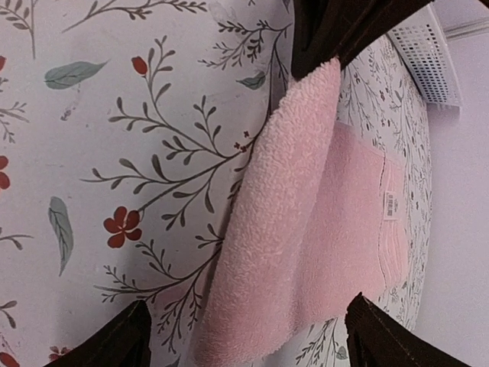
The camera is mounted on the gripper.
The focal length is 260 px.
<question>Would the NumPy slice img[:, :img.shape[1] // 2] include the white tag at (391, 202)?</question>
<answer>no</answer>
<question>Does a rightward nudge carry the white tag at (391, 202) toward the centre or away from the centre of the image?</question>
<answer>away from the centre</answer>
